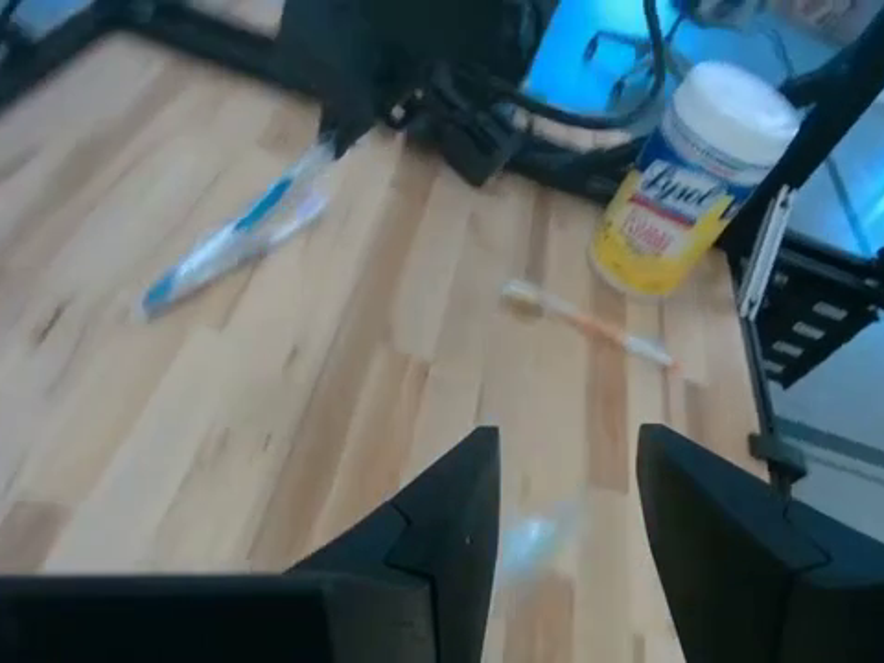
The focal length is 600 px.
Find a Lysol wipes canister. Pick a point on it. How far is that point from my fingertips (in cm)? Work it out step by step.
Where the fingertips would meet: pixel (576, 441), depth ≈ 11.0 cm
Lysol wipes canister: pixel (728, 127), depth ≈ 48.1 cm
Ahead = object depth - fingertip depth = 48.1 - 11.0 = 37.1 cm
Right of the fingertips ≈ 15.8 cm
Down from the fingertips ≈ -18.8 cm
Straight-line distance = √(ahead² + right² + down²) = √(37.1² + 15.8² + (-18.8)²) = 44.5 cm
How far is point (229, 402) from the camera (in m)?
0.408
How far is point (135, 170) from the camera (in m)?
0.505
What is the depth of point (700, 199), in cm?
52.2
